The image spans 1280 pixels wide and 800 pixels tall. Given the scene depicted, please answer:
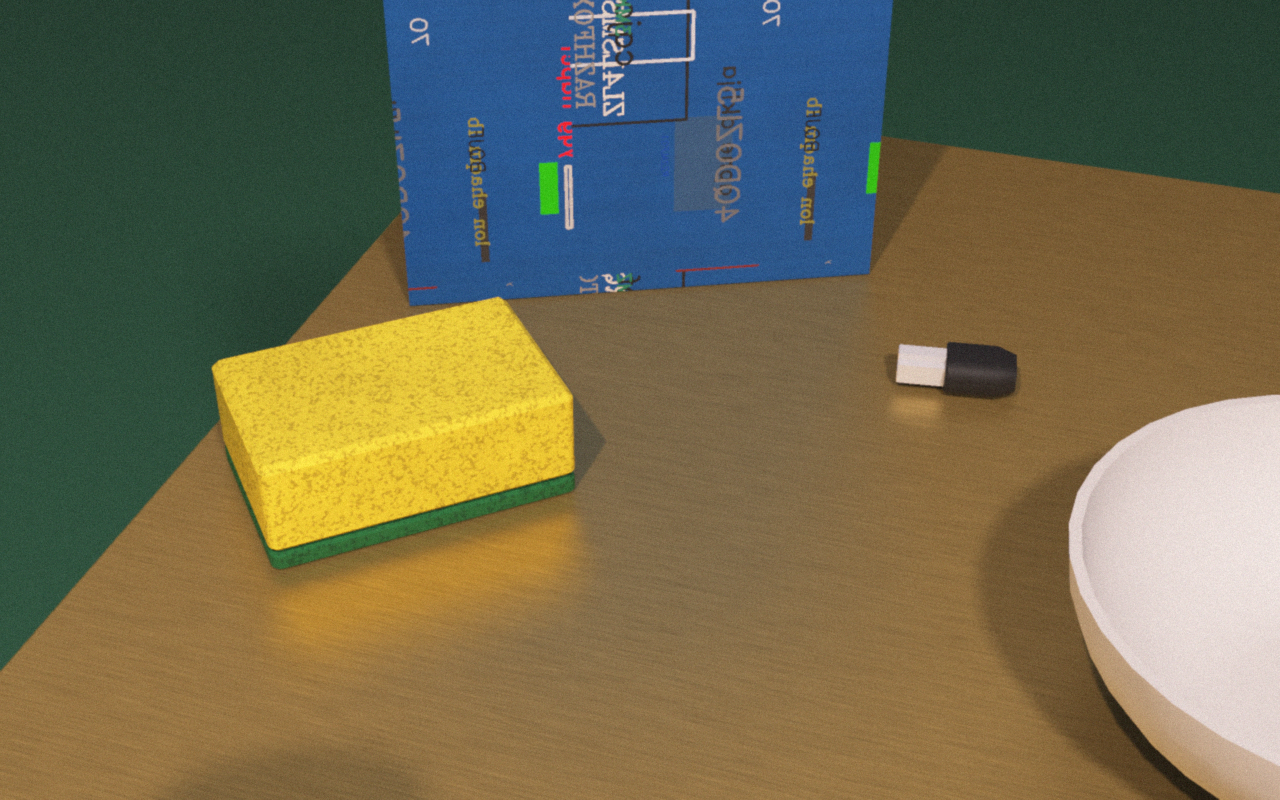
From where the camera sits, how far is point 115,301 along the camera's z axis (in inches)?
71.57

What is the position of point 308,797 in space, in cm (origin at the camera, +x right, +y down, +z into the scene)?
(-7.9, 9.5, 43.2)

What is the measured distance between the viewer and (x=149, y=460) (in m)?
1.603

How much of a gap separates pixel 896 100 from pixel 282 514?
1.793 metres

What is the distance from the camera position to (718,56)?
1.874ft

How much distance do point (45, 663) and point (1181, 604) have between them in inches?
11.69

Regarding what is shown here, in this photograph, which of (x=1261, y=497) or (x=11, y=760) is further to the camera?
(x=1261, y=497)

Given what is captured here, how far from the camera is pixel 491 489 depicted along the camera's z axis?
0.514 meters

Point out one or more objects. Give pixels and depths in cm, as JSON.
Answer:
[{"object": "plug", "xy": [960, 368], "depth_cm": 56.1}]

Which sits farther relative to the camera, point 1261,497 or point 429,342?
point 429,342

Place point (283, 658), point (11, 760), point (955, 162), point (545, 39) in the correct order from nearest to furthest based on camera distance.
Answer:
point (11, 760) < point (283, 658) < point (545, 39) < point (955, 162)

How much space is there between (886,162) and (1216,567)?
25.9cm

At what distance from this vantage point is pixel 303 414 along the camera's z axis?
1.639ft

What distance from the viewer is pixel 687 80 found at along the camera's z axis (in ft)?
1.885

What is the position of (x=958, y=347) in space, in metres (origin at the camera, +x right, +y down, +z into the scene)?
(0.100, -0.017, 0.568)

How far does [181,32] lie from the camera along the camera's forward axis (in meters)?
2.351

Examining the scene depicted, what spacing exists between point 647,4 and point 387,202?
1.456 meters

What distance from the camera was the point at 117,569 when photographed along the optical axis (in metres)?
0.500
